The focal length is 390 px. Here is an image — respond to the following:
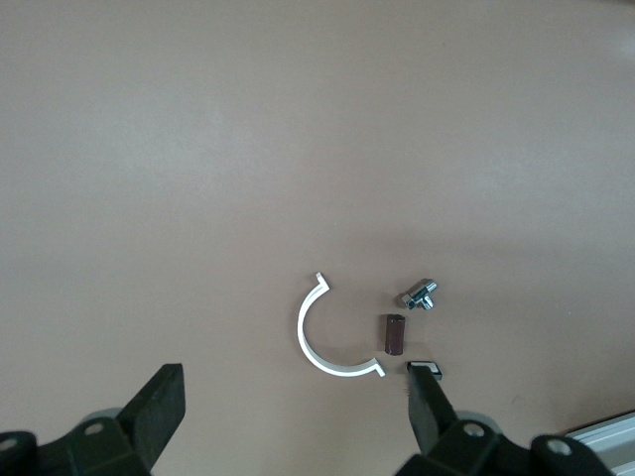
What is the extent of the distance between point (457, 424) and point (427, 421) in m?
0.021

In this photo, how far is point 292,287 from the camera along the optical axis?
62.5 centimetres

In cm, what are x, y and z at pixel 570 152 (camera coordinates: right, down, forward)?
(40.0, -14.5, 61.2)

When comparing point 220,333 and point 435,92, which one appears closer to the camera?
point 435,92

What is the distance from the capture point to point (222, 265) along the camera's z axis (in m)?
0.616

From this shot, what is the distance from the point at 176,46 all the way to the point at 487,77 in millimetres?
476

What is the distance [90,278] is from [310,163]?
1.298 feet

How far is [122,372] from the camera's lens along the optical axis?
0.634 meters

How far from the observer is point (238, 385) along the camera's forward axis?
0.645 meters

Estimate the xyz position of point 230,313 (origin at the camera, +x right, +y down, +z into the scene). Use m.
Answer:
(-0.147, 0.117, 0.628)

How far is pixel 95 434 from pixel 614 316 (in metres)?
0.794

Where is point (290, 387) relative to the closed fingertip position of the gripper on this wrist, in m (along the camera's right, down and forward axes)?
(-0.041, 0.183, 0.484)

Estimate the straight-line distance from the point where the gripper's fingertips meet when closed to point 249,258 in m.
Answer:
0.465

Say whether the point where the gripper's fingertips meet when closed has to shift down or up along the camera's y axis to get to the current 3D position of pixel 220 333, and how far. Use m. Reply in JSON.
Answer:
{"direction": "down", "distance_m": 0.088}

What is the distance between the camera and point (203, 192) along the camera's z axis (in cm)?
60.0

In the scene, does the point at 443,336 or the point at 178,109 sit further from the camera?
the point at 443,336

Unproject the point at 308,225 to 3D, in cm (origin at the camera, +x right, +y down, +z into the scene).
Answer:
(-2.0, -2.6, 61.2)

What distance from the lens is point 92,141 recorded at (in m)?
0.583

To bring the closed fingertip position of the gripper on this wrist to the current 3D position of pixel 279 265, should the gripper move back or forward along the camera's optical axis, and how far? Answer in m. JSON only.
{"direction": "forward", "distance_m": 0.455}

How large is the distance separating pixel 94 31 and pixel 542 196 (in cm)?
73.5

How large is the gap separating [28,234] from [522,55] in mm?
820

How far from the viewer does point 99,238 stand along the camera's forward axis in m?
0.603

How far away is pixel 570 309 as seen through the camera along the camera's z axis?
649 millimetres

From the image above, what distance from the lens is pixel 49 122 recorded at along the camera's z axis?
0.577 m
